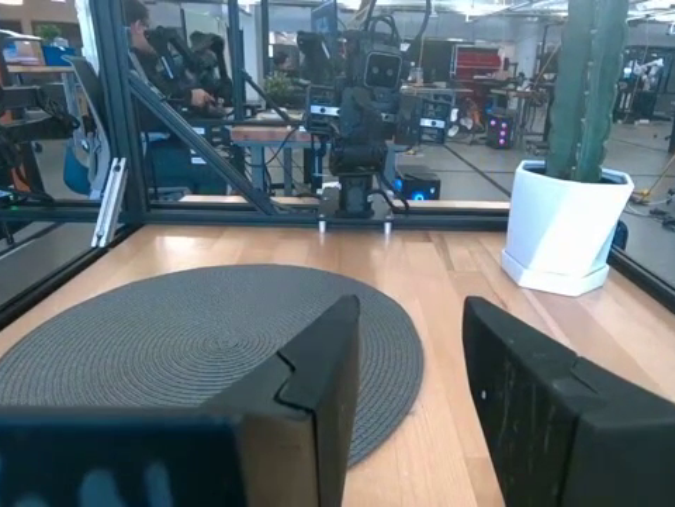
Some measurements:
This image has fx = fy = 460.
Is point <574, 52> more distant from the camera than 300 mm? (Y/N)
Answer: Y
Depth estimate for point <518, 38>, please.
Answer: 3631 mm
Quick sanity check: point <488, 244> more than 350 mm out from the camera? (Y/N)
Answer: Y
Can you measure point <369, 58> to point <488, 244>?
Answer: 330 mm
Tell me how far into the scene point <16, 197> sits, measured from the camera.
Answer: 775 mm
what is distance of point <369, 58> to the camera
Answer: 571 mm
What's the distance between point <648, 135> and point <16, 197>?
Answer: 4553 mm
